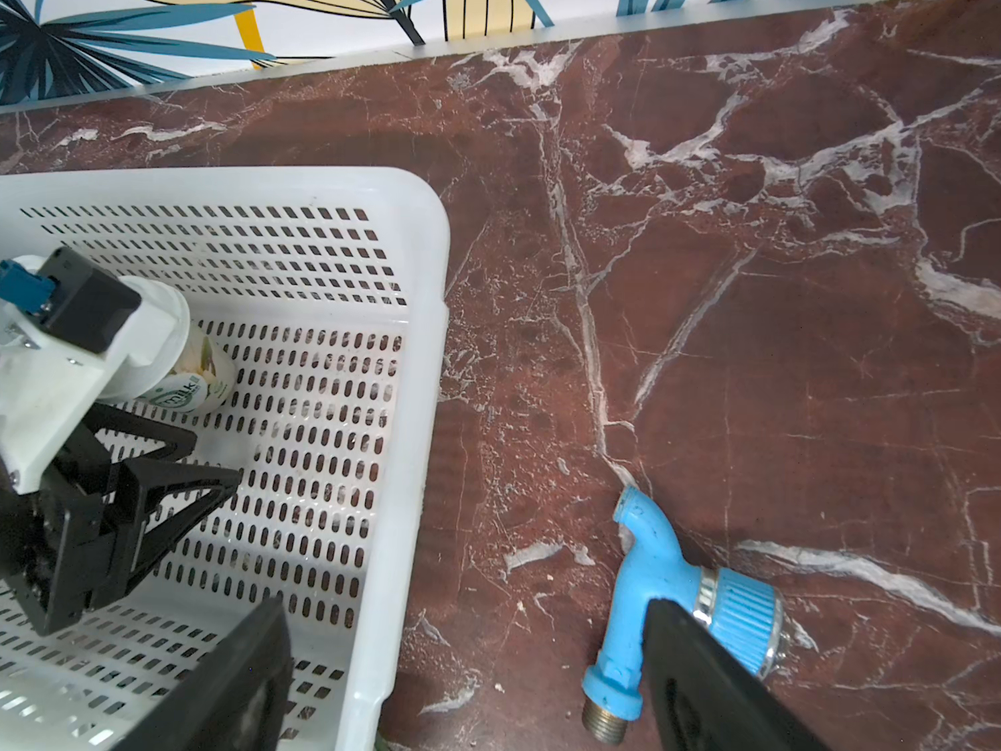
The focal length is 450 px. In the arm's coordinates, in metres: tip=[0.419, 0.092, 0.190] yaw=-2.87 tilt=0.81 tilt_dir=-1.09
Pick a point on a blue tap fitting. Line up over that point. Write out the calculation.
Blue tap fitting: at (735, 605)
Where the gripper would land: (530, 563)
Gap right in the image ≈ 0.093 m
Gap up in the image ≈ -0.011 m
Image right, in the arm's axes = (cos(yaw), sin(yaw)) = (cos(-2.87), sin(-2.87)) = (-0.963, -0.268)
Image up, in the arm's axes = (-sin(yaw), cos(yaw)) = (0.268, -0.963)
Move = gap right * image right + gap up * image up = 0.093 * (-0.963, -0.268) + (-0.011) * (0.268, -0.963) = (-0.093, -0.014) m
New position = tip + move = (0.419, 0.092) + (-0.093, -0.014) = (0.326, 0.078) m
Distance to move = sqrt((-0.093)^2 + (-0.014)^2) = 0.094 m
Lined up already (within 0.02 m)? 0.094 >= 0.02, so no
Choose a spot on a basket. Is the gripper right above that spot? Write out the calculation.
Basket: at (302, 259)
Where the gripper would land: (530, 563)
Gap right in the image ≈ -0.130 m
Gap up in the image ≈ 0.163 m
Image right, in the arm's axes = (cos(yaw), sin(yaw)) = (cos(-2.87), sin(-2.87)) = (-0.963, -0.268)
Image up, in the arm's axes = (-sin(yaw), cos(yaw)) = (0.268, -0.963)
Move = gap right * image right + gap up * image up = -0.130 * (-0.963, -0.268) + 0.163 * (0.268, -0.963) = (0.169, -0.122) m
New position = tip + move = (0.419, 0.092) + (0.169, -0.122) = (0.588, -0.030) m
Distance to move = sqrt(0.169^2 + (-0.122)^2) = 0.208 m
Lined up (within 0.02 m)? 0.208 >= 0.02, so no
